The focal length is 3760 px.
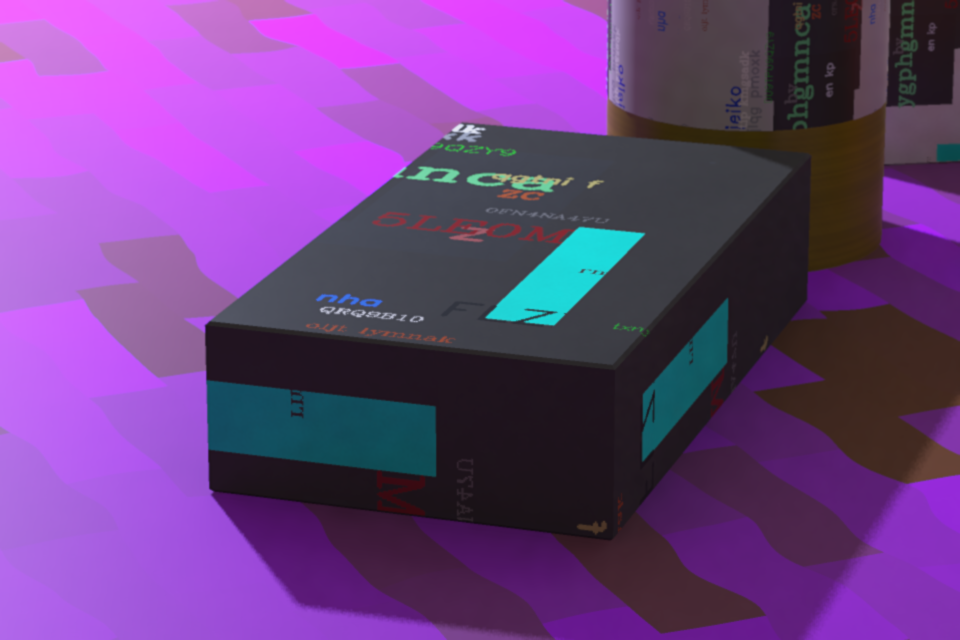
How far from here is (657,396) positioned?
84.4 cm

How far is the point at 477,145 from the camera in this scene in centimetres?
97.2

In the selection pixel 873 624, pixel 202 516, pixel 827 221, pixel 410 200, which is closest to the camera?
pixel 873 624

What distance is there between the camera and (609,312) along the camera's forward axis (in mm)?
842

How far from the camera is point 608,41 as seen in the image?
3.330 feet

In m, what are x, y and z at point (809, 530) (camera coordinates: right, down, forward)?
(0.073, 0.046, 0.827)

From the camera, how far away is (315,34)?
4.095 ft

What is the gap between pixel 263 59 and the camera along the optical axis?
1217mm

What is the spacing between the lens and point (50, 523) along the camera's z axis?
2.727 ft

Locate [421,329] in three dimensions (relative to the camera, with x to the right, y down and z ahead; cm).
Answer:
(-1.3, 0.2, 83.1)

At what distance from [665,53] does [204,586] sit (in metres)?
0.254

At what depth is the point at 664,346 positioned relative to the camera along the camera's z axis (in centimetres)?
84.5

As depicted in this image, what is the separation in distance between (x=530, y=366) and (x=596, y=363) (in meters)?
0.015

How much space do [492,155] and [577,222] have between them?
2.44 inches

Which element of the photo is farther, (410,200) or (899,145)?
(899,145)

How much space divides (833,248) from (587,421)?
0.208m

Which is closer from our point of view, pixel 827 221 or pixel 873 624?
pixel 873 624
